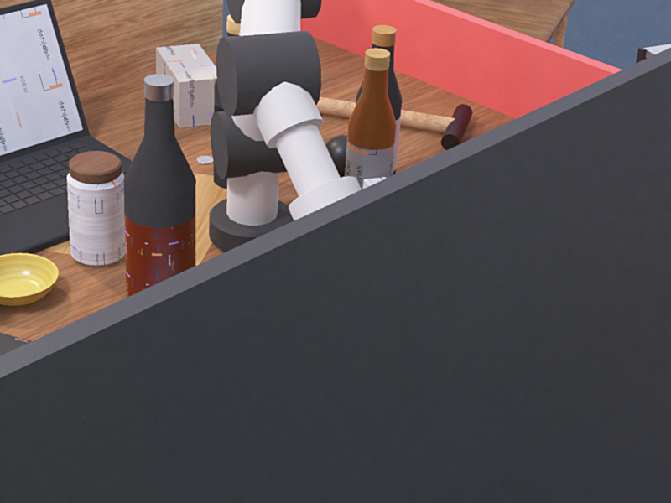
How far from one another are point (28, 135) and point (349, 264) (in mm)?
890

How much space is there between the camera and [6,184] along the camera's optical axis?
1.81 meters

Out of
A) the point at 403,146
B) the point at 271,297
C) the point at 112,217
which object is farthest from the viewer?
the point at 403,146

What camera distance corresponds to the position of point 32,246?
1.69 m

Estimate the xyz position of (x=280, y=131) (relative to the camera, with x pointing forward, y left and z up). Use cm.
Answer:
(139.1, 5.5, 12.0)

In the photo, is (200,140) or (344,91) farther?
(344,91)

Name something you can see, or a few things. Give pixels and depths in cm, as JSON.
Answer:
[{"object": "box", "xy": [189, 82], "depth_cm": 198.5}, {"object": "bottle", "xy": [158, 197], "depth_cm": 144.4}]

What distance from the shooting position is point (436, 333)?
1276 mm

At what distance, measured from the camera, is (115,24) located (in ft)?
7.68

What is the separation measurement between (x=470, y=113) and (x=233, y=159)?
0.54m

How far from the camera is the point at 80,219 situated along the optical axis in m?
1.64

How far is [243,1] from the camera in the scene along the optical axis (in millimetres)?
1493

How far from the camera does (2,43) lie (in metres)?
1.87

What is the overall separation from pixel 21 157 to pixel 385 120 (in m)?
0.51

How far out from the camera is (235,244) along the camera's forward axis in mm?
1702

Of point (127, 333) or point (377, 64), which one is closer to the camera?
point (127, 333)

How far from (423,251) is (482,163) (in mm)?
95

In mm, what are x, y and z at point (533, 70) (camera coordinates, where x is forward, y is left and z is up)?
(2055, -290, 267)
